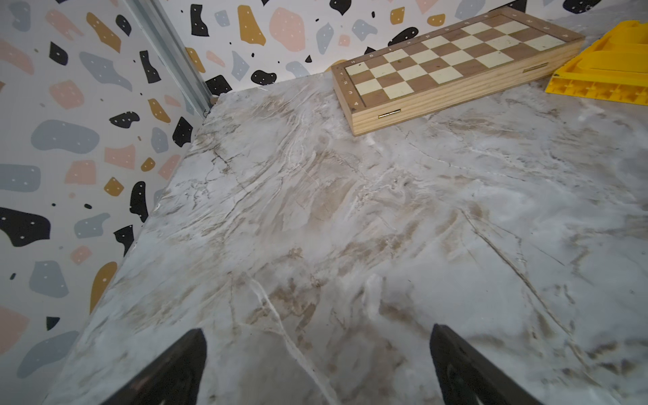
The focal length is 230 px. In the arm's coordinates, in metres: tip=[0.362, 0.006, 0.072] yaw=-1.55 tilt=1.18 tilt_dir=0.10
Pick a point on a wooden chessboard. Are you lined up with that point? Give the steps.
Wooden chessboard: at (496, 51)
Going straight down, the gripper lands at: (340, 364)
Error right in the picture ≈ 0.194 m
Error up in the picture ≈ 0.261 m
Picture right, in the arm's axes = (cos(yaw), sin(yaw)) = (cos(-1.55), sin(-1.55)) = (0.021, -1.000)
Picture up, in the arm's axes = (-sin(yaw), cos(yaw)) = (1.000, 0.021)
Move = error right · picture right + error up · picture up = 0.194 · (0.021, -1.000) + 0.261 · (1.000, 0.021) = (0.265, -0.189) m
Target = tip + move = (0.362, 0.006) + (0.265, -0.189) = (0.627, -0.183) m
Length of the move = √(0.265² + (-0.189)²) = 0.325 m
Lined up (within 0.02 m)? 0.325 ≥ 0.02, so no
